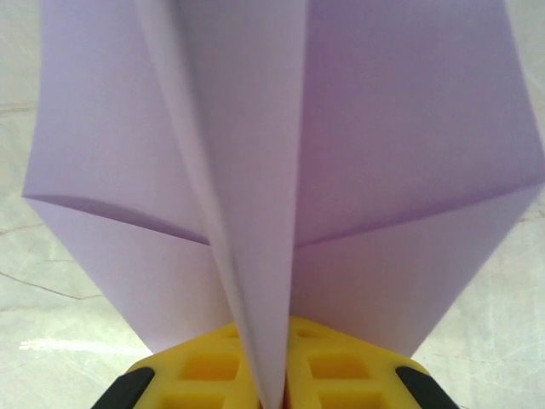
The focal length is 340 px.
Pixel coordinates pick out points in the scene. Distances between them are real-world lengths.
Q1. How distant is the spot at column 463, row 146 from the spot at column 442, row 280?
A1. The 3D distance between the spot at column 442, row 280 and the spot at column 463, row 146 comes to 0.035m.

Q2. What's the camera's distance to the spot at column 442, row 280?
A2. The distance from the camera to the spot at column 442, row 280 is 0.086m.

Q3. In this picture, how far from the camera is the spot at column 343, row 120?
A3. The depth at the spot at column 343, row 120 is 0.073m.

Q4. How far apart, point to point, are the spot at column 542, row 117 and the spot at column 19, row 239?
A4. Taking depth into account, the spot at column 542, row 117 and the spot at column 19, row 239 are 0.128m apart.

